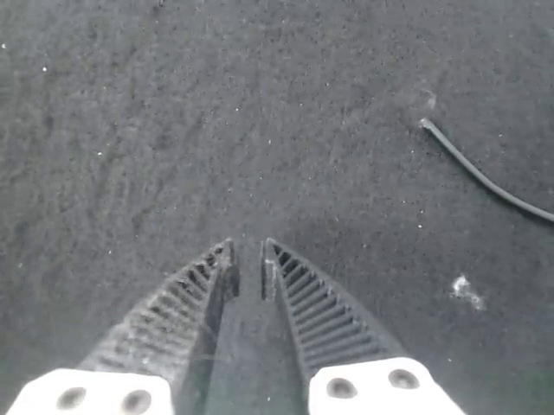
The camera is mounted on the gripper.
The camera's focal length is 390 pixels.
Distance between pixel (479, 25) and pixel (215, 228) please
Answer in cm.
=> 13.3
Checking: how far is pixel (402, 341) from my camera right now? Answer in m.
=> 0.142
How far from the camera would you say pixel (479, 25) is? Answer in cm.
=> 15.8
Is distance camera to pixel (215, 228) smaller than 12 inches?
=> Yes.
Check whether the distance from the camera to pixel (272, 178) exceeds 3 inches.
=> Yes.
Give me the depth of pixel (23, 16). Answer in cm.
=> 17.3
